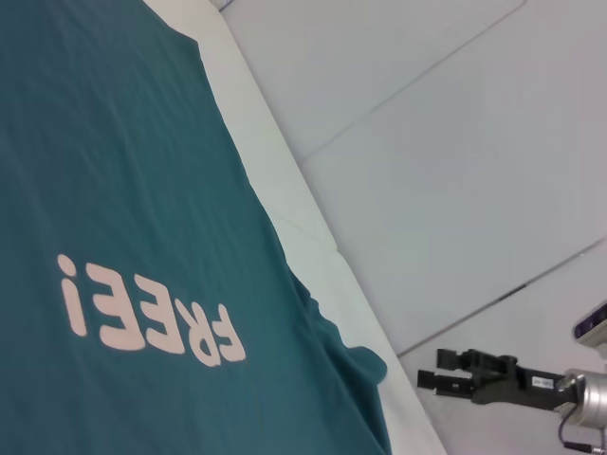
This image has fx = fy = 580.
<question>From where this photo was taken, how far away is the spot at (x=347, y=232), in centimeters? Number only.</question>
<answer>95.9</answer>
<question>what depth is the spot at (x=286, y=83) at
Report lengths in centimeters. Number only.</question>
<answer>107.2</answer>
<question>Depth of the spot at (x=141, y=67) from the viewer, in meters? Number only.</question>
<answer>0.591</answer>
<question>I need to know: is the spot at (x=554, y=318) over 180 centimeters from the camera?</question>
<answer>no</answer>
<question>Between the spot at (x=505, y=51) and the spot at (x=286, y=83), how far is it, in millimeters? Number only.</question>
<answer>379</answer>
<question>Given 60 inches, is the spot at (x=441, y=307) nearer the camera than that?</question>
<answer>yes</answer>
